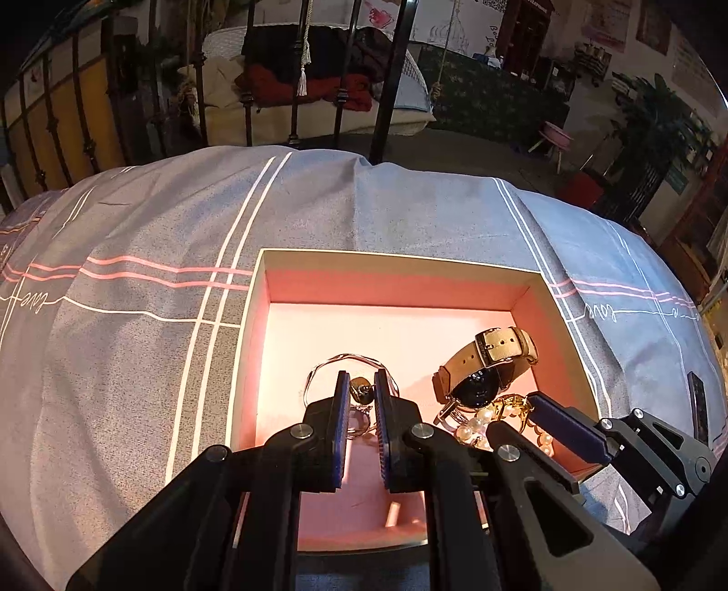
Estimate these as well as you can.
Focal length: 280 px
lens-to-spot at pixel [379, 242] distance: 0.234 m.
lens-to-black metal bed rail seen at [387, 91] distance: 0.551 m.
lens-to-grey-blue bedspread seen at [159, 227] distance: 0.186 m.
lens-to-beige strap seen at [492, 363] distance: 0.124 m.
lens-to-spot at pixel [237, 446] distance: 0.096 m.
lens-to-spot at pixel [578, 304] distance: 0.228 m.
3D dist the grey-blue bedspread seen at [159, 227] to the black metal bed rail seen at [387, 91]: 0.643 m.
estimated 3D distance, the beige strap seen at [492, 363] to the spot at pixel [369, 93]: 1.311 m.
